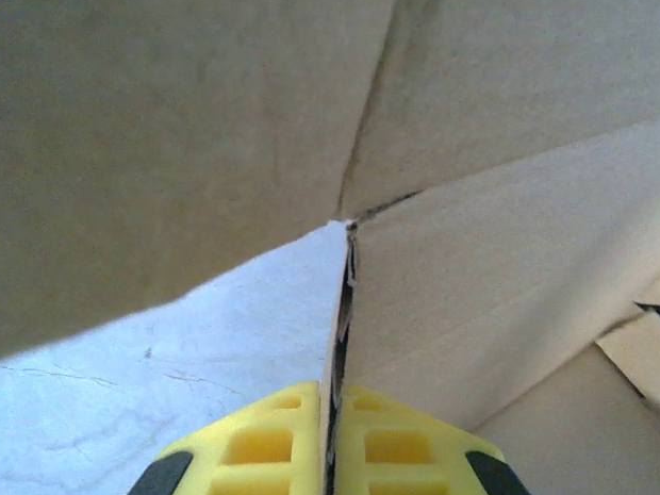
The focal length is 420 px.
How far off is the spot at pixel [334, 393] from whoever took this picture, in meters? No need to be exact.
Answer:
It's about 0.08 m away.
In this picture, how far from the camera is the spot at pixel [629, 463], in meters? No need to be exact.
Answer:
Looks like 0.25 m.
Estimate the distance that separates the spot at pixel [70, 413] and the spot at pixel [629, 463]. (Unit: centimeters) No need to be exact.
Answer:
I'd say 34 cm.
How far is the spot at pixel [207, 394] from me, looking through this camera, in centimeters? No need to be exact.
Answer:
27 cm, roughly.
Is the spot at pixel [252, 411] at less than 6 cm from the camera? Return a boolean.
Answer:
False
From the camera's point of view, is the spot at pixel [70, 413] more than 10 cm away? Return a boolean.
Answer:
True
